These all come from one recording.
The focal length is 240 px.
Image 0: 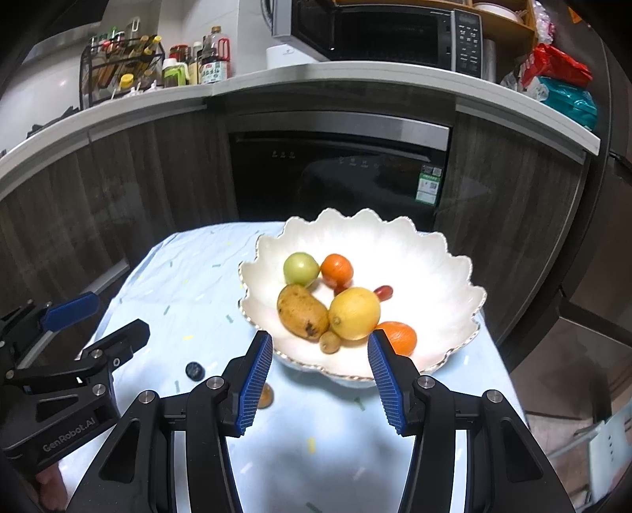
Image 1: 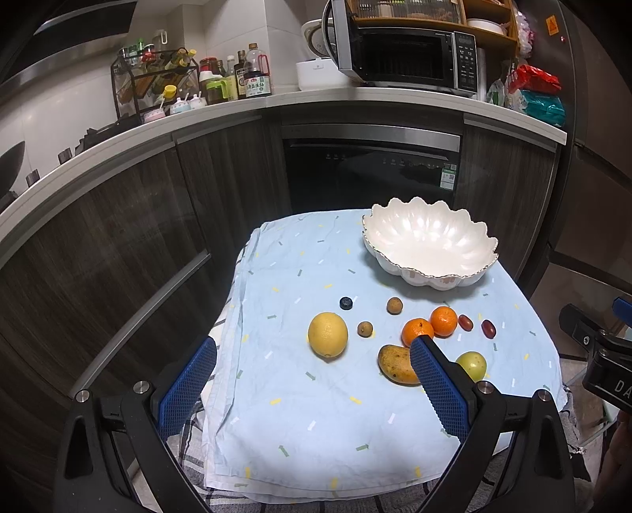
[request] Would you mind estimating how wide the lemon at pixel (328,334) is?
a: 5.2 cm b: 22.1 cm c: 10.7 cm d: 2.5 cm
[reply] a
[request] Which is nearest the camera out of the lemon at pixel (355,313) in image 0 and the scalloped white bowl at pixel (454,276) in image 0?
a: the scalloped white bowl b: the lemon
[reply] b
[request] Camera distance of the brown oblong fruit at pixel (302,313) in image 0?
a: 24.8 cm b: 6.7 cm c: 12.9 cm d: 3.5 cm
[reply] a
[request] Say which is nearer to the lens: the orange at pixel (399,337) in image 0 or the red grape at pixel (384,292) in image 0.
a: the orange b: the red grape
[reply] a
